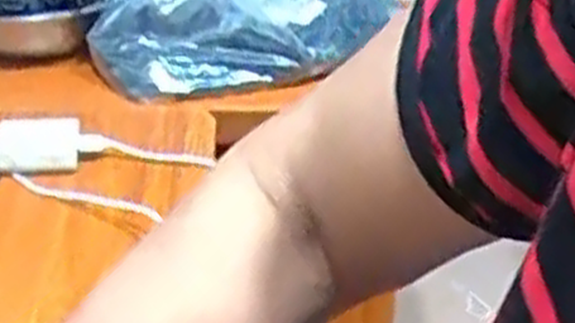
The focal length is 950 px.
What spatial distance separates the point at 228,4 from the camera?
748mm

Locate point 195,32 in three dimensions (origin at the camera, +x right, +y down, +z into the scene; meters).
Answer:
(-0.073, -0.102, 0.743)

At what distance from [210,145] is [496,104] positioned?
0.449m

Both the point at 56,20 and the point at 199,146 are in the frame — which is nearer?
the point at 199,146

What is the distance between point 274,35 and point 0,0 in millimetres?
221

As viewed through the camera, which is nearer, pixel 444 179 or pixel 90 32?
pixel 444 179

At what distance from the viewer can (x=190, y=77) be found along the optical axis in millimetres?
745

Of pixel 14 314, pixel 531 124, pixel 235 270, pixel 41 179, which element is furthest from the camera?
pixel 41 179

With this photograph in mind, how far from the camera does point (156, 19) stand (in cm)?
75.0

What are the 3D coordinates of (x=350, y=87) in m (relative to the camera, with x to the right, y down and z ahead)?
(0.023, -0.027, 0.340)

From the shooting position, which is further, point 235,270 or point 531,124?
point 235,270

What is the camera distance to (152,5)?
755 mm

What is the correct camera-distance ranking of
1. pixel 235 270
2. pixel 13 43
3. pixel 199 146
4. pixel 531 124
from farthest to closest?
pixel 13 43, pixel 199 146, pixel 235 270, pixel 531 124

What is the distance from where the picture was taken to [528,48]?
0.264 m

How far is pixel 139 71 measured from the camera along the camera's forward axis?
750mm

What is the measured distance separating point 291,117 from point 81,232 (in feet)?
0.928

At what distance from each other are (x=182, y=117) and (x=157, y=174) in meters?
0.087

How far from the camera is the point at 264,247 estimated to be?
349mm

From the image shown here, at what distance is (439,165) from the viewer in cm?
30.0

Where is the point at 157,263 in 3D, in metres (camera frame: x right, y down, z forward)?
(-0.048, 0.038, 0.351)

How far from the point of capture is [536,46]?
26.4 cm

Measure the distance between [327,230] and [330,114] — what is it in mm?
43

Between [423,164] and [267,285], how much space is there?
8.1 centimetres
